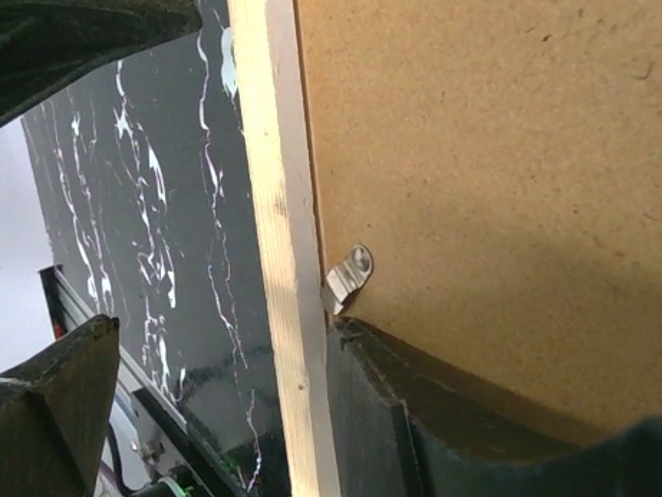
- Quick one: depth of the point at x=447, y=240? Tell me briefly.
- That's 0.119 m.
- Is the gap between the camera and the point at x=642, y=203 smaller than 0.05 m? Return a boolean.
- False
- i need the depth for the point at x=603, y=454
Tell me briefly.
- 0.042 m, roughly.
